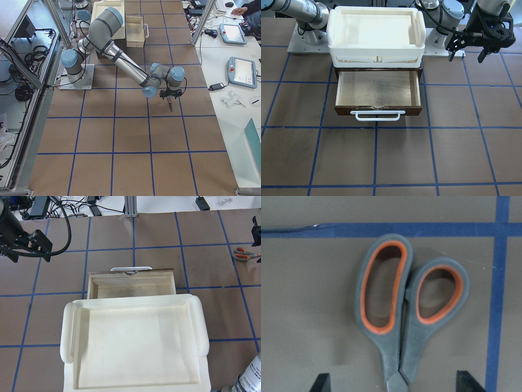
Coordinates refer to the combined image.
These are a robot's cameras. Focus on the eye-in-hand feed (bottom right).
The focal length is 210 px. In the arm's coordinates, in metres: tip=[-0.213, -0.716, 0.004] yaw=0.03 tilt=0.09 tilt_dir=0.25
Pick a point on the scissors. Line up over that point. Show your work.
Scissors: pixel (398, 327)
Where the gripper would land: (392, 376)
Offset right in the picture ≈ 0.003 m
Offset up in the picture ≈ 0.040 m
Picture right, in the arm's axes = (cos(yaw), sin(yaw)) = (cos(0.03), sin(0.03)) = (1.000, 0.030)
Picture up, in the arm's axes = (-sin(yaw), cos(yaw)) = (-0.030, 1.000)
Move = offset right × picture right + offset up × picture up = 0.003 × (1.000, 0.030) + 0.040 × (-0.030, 1.000) = (0.002, 0.040) m
Target = tip + move = (-0.213, -0.716) + (0.002, 0.040) = (-0.211, -0.676) m
Distance to move = √(0.002² + 0.040²) = 0.040 m
Lined up to begin with (within 0.02 m)? 0.040 ≥ 0.02, so no
